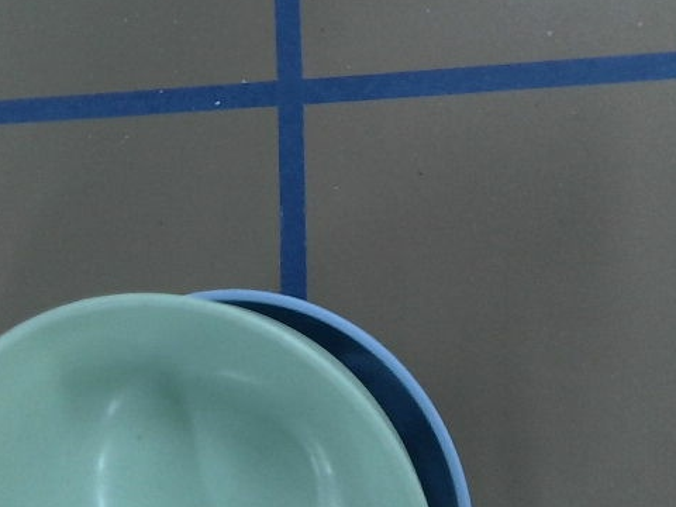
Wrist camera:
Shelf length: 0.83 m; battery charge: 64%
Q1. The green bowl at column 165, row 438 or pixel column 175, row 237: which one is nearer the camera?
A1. Closer: the green bowl at column 165, row 438

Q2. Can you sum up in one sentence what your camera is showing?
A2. A pale green bowl overlaps a blue bowl on a grey-brown surface marked with crossing blue lines.

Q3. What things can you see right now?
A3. I can see a green bowl, a blue bowl and blue lines on a grey-brown surface.

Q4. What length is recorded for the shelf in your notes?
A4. 0.83 m

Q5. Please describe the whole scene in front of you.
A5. I'm looking at a grey-brown surface with blue stripes that cross each other and a few small specks. At the lower left, a light green bowl covers most of a blue bowl, leaving part of the blue rim showing. Both bowls are cut off by the edge of the view.

